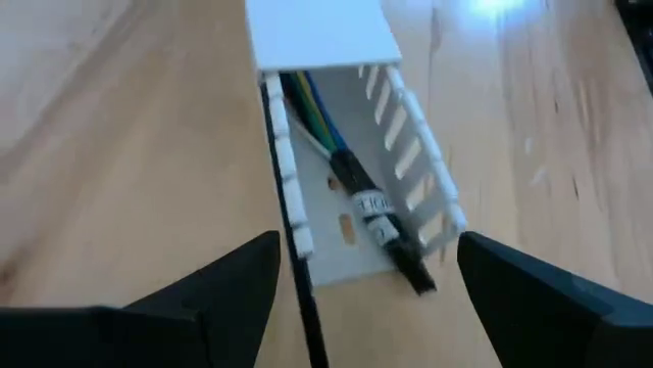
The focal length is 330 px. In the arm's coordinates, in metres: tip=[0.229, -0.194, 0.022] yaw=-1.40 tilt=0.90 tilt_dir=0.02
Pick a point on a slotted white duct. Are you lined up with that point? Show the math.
Slotted white duct: at (337, 122)
Where the gripper would land if it went straight down: (340, 270)
Offset right in the picture ≈ -0.003 m
Offset up in the picture ≈ 0.070 m
Picture right, in the arm's axes = (cos(yaw), sin(yaw)) = (cos(-1.40), sin(-1.40)) = (0.170, -0.985)
Picture up, in the arm's axes = (-sin(yaw), cos(yaw)) = (0.985, 0.170)
Move = offset right * picture right + offset up * picture up = -0.003 * (0.170, -0.985) + 0.070 * (0.985, 0.170) = (0.068, 0.015) m
Goal = tip + move = (0.229, -0.194) + (0.068, 0.015) = (0.297, -0.179) m
Length of the move = sqrt(0.068^2 + 0.015^2) = 0.070 m
Lined up (within 0.02 m)? 0.070 >= 0.02, so no
